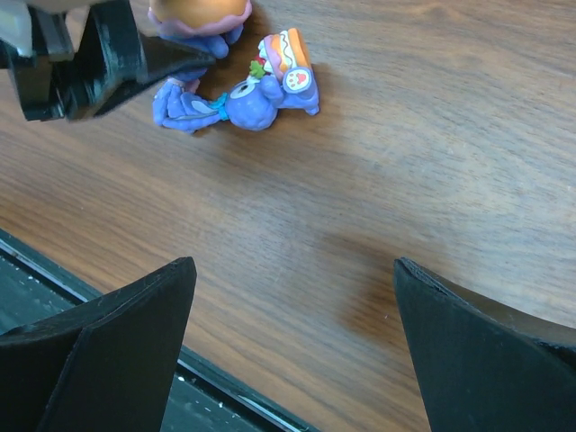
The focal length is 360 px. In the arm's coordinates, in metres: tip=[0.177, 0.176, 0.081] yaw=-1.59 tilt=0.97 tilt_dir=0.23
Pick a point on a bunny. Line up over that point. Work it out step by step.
Bunny: pixel (250, 105)
Going straight down, the gripper lands at: (332, 256)
Error right in the picture ≈ -0.037 m
Error up in the picture ≈ 0.084 m
Picture right, in the arm's axes = (cos(yaw), sin(yaw)) = (cos(-1.59), sin(-1.59)) = (-0.019, -1.000)
Picture up, in the arm's axes = (-sin(yaw), cos(yaw)) = (1.000, -0.019)
Move = error right · picture right + error up · picture up = -0.037 · (-0.019, -1.000) + 0.084 · (1.000, -0.019) = (0.085, 0.035) m
Target = tip + move = (0.177, 0.176) + (0.085, 0.035) = (0.262, 0.211) m
Distance to move = √(0.085² + 0.035²) = 0.092 m
Lined up before the move (within 0.02 m)? 0.092 ≥ 0.02, so no
